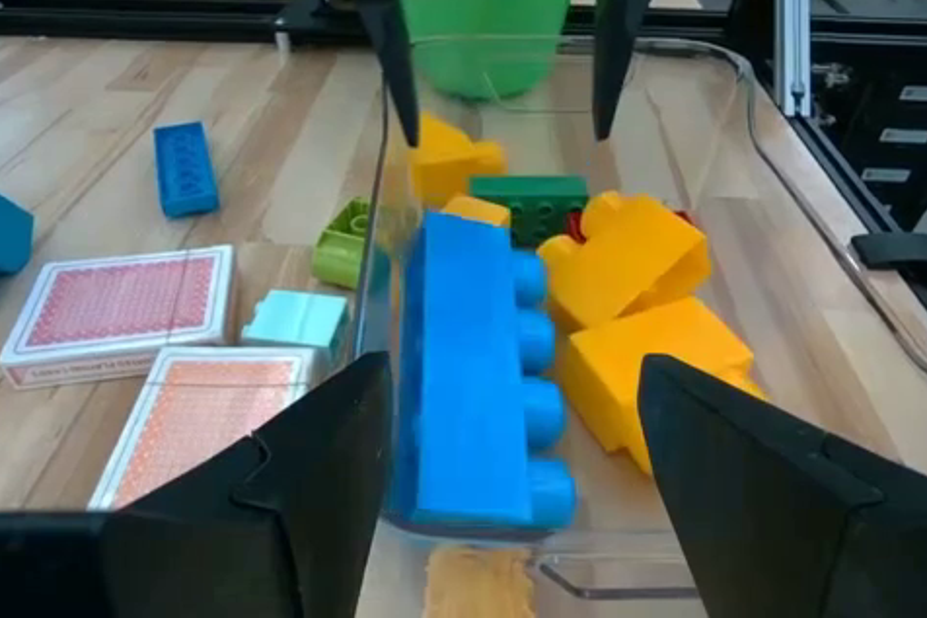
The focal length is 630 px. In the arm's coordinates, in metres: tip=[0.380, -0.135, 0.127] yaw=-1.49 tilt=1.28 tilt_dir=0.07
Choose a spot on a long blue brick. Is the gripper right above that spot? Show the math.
Long blue brick: at (472, 375)
Going straight down, the gripper lands: below the picture
Error right in the picture ≈ -0.006 m
Error up in the picture ≈ 0.081 m
Picture right, in the arm's axes = (cos(yaw), sin(yaw)) = (cos(-1.49), sin(-1.49)) = (0.081, -0.997)
Picture up, in the arm's axes = (-sin(yaw), cos(yaw)) = (0.997, 0.081)
Move = error right × picture right + error up × picture up = -0.006 × (0.081, -0.997) + 0.081 × (0.997, 0.081) = (0.080, 0.013) m
Target = tip + move = (0.380, -0.135) + (0.080, 0.013) = (0.460, -0.122) m
Distance to move = √(0.080² + 0.013²) = 0.081 m
Lined up (within 0.02 m)? 0.081 ≥ 0.02, so no
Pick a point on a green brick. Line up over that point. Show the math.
Green brick: at (524, 199)
Going straight down, the gripper lands: below the picture
Error right in the picture ≈ 0.023 m
Error up in the picture ≈ 0.208 m
Picture right, in the arm's axes = (cos(yaw), sin(yaw)) = (cos(-1.49), sin(-1.49)) = (0.081, -0.997)
Picture up, in the arm's axes = (-sin(yaw), cos(yaw)) = (0.997, 0.081)
Move = error right × picture right + error up × picture up = 0.023 × (0.081, -0.997) + 0.208 × (0.997, 0.081) = (0.209, -0.006) m
Target = tip + move = (0.380, -0.135) + (0.209, -0.006) = (0.589, -0.141) m
Distance to move = √(0.209² + (-0.006)²) = 0.209 m
Lined up before moving (within 0.02 m)? 0.209 ≥ 0.02, so no
